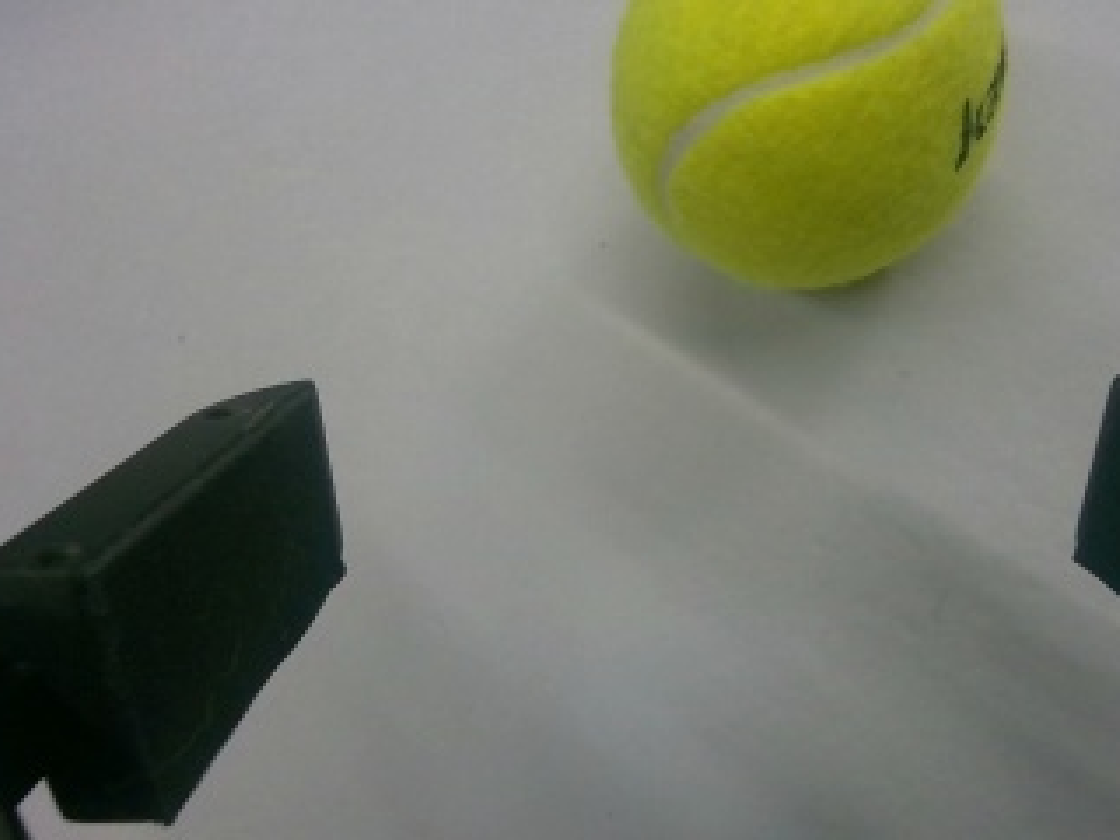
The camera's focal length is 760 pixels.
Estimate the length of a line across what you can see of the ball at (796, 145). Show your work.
Physical size ≈ 5.9 cm
Edge pixels: (617, 145), (992, 145)
Size in the image = 992 - 617 = 375 px
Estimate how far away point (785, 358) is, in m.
0.151
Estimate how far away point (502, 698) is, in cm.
13.8
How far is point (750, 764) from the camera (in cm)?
12.4
